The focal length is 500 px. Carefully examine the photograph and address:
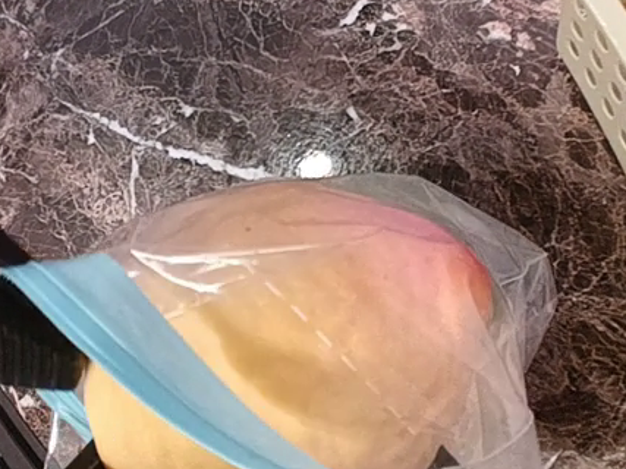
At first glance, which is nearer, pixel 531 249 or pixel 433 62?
pixel 531 249

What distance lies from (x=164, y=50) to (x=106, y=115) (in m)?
0.054

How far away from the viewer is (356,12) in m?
0.244

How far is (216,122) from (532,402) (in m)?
0.205

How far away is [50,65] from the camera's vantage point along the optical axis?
314 mm

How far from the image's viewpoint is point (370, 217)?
0.087 meters

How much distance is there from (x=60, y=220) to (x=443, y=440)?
0.892 feet

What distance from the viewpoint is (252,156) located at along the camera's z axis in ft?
0.813

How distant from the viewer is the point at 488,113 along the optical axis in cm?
21.5

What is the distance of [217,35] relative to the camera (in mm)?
269

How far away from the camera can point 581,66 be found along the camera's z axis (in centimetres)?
18.4

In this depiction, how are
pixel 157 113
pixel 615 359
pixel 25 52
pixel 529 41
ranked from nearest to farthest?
pixel 615 359
pixel 529 41
pixel 157 113
pixel 25 52

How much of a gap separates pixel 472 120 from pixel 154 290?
0.595 ft

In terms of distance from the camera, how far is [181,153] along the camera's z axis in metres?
0.262

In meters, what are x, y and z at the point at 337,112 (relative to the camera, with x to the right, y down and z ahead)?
(0.012, -0.059, 0.238)

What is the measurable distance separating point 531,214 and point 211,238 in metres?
0.163

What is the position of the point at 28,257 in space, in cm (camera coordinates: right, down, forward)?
(-4.8, 0.4, 7.6)

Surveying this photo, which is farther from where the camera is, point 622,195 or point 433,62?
point 433,62

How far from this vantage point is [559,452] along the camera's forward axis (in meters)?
0.180

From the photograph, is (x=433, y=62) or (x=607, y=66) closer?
(x=607, y=66)

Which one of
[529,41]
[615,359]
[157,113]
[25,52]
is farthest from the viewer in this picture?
[25,52]

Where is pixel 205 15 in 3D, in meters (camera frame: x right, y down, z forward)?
(-0.062, -0.131, 0.275)

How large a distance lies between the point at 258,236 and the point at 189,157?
0.628 feet
